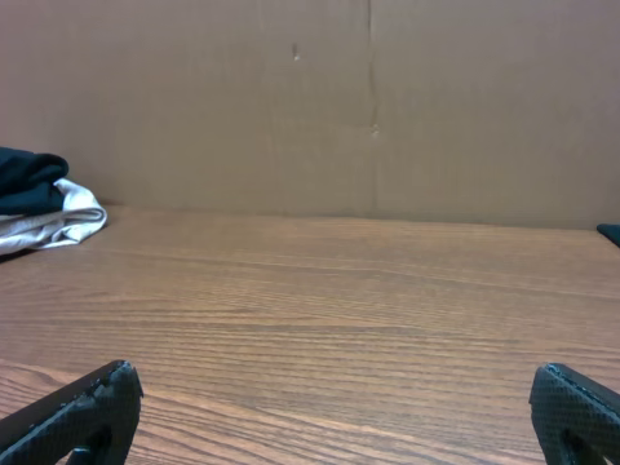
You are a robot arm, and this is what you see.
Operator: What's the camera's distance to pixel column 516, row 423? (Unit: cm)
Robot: 29.3 cm
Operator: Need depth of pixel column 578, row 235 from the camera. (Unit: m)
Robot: 0.542 m
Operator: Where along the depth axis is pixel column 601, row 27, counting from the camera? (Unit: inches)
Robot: 17.9 in
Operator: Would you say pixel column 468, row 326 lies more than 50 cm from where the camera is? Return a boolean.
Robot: false
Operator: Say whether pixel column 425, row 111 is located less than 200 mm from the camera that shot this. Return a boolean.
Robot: false
